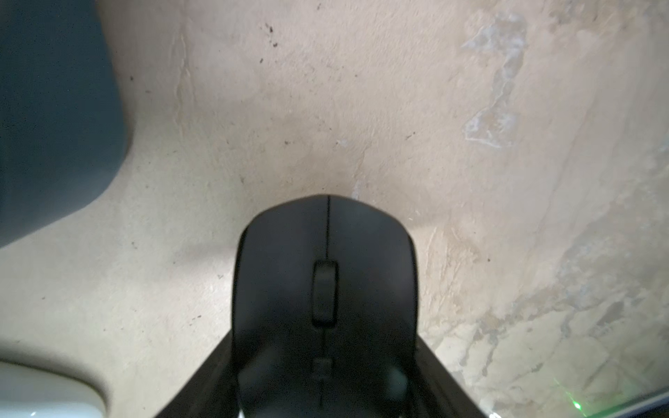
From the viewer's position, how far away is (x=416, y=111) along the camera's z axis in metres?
0.11

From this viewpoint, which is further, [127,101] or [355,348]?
[127,101]

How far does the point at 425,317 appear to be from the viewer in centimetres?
14.3

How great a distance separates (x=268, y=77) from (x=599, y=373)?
0.982ft

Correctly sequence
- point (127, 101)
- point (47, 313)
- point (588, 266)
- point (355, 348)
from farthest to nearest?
point (588, 266) → point (47, 313) → point (127, 101) → point (355, 348)

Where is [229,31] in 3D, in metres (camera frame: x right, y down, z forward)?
(-0.036, -0.062, 0.090)

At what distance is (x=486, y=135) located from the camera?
0.12m

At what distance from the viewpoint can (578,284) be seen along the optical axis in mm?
151

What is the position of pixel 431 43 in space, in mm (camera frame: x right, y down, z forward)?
(46, -64, 100)

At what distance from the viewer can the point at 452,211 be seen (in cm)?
12.5

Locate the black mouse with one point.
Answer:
[326,289]

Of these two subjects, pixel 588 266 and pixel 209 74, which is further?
pixel 588 266

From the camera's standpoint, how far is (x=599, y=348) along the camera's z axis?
0.17 m

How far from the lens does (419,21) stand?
97 millimetres

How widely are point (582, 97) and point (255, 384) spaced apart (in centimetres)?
18.5

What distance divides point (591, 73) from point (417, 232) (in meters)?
0.11

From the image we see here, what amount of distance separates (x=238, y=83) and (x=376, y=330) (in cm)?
9.8

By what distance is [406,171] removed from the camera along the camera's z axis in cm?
11.5
